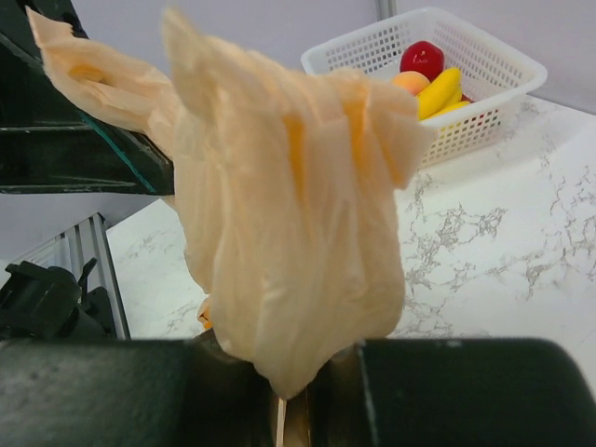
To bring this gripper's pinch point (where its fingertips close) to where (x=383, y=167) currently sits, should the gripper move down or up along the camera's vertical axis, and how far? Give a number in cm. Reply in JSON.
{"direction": "up", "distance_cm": 3.3}

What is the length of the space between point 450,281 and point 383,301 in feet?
1.204

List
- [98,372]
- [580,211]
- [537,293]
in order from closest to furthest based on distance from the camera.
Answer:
[98,372] → [537,293] → [580,211]

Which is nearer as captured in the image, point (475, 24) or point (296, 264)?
point (296, 264)

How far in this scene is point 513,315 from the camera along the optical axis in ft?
1.195

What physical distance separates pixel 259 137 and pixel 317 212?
0.058ft

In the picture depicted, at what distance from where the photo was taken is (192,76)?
0.067 metres

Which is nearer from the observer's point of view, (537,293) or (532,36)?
(537,293)

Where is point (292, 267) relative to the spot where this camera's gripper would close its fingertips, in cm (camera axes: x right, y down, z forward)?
(0.1, -1.3, -8.1)

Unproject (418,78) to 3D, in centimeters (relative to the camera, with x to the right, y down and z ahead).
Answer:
(18.6, -22.2, 55.2)

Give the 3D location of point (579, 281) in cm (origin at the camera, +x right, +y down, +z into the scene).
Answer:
(28.9, 5.8, 36.7)

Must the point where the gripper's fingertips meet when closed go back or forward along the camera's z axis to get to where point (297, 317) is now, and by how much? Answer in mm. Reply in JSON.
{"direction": "back", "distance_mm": 80}

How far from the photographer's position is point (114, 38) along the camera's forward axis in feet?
1.899

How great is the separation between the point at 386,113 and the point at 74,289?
0.455m

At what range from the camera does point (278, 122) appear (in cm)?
6.7

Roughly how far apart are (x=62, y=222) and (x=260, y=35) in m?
0.522

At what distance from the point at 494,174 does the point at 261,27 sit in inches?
19.31

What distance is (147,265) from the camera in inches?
22.50

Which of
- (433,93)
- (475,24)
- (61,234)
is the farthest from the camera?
(61,234)

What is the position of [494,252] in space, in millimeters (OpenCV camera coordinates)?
(228, 33, 416)

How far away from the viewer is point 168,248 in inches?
23.07

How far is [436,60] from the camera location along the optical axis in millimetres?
610

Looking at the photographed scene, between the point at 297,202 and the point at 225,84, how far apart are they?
0.083ft

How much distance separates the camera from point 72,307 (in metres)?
0.420

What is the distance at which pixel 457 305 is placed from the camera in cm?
38.7

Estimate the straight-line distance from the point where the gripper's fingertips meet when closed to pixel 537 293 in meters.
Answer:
0.339
